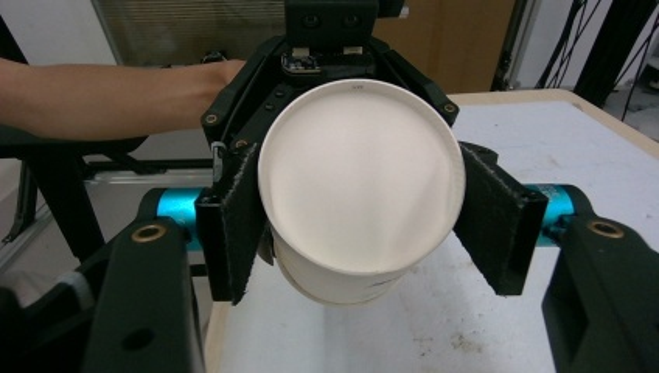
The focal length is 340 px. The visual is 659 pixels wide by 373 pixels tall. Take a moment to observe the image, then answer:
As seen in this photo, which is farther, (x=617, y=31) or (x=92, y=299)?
(x=617, y=31)

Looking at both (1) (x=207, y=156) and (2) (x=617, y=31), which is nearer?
(2) (x=617, y=31)

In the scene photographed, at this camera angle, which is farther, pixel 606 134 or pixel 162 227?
pixel 606 134

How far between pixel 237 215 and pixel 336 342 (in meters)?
0.196

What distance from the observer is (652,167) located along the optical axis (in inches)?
15.79

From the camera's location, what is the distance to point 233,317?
0.856ft

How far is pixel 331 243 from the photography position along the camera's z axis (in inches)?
3.45

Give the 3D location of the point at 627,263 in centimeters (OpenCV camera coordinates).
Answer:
(5.5, 1.4, 6.2)

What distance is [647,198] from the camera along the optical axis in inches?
14.02

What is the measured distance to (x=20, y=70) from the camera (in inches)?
12.16

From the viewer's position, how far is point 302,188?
93 mm

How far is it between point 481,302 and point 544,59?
210.4 centimetres

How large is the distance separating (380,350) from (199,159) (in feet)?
4.981

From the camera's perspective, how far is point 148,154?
1.640 meters

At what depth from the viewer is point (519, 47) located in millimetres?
1837

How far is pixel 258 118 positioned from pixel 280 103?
13 millimetres

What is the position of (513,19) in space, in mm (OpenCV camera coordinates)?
(978, -885, 1764)

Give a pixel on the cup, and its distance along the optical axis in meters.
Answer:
(361, 182), 0.094 meters
